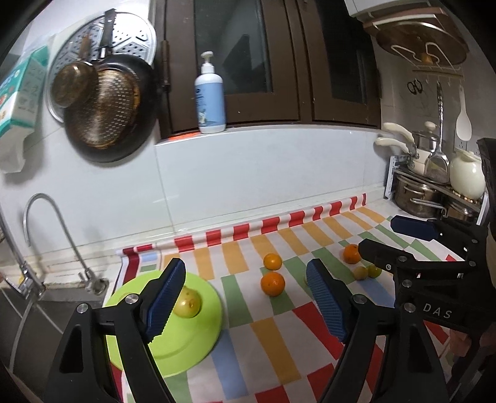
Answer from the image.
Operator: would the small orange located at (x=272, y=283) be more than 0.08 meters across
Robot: No
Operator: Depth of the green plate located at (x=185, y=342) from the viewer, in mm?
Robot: ~212 millimeters
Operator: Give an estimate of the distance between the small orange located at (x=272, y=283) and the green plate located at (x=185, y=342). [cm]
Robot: ~16.1 centimeters
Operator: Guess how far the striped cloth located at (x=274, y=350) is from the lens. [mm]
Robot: ~202 millimeters
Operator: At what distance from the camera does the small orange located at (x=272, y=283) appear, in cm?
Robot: ~28.1 centimeters
